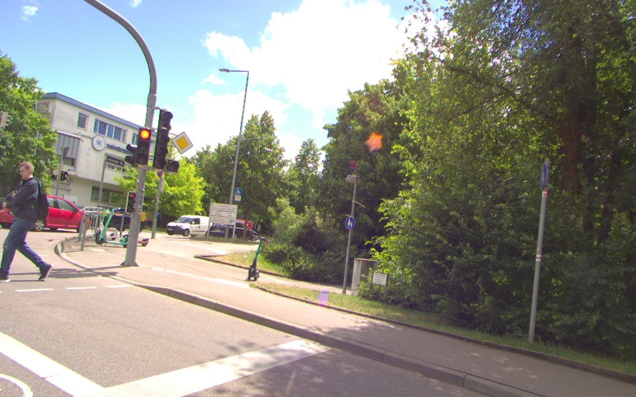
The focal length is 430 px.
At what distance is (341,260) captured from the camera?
20637mm

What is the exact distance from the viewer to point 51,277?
24.6ft

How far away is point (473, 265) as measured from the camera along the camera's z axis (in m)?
7.71

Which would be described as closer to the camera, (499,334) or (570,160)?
(499,334)

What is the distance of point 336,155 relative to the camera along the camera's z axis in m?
24.6

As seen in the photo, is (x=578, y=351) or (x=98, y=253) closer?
(x=578, y=351)

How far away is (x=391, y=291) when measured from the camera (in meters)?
12.2

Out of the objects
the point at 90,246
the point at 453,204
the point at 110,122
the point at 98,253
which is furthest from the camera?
the point at 110,122

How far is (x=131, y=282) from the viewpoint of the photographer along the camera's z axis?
8223 mm

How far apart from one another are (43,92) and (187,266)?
1158 inches

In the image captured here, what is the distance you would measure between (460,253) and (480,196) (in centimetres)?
116

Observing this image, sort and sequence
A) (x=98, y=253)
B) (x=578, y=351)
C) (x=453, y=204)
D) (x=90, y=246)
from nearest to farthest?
(x=578, y=351) < (x=453, y=204) < (x=98, y=253) < (x=90, y=246)

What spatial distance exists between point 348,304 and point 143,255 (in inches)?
272

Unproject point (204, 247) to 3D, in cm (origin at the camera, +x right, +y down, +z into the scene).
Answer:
(-524, 221, 1985)

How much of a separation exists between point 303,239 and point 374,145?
6.87m

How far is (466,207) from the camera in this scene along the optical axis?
27.4 feet

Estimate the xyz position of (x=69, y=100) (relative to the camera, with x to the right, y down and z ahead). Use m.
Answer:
(-22.64, -8.52, 40.49)

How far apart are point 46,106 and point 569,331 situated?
44631mm

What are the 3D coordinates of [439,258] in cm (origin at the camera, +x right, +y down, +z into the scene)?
(239, 114, 822)

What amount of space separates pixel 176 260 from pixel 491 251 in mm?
9492

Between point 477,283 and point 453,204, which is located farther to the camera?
point 453,204

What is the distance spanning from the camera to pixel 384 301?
12051mm

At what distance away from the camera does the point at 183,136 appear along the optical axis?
427 inches
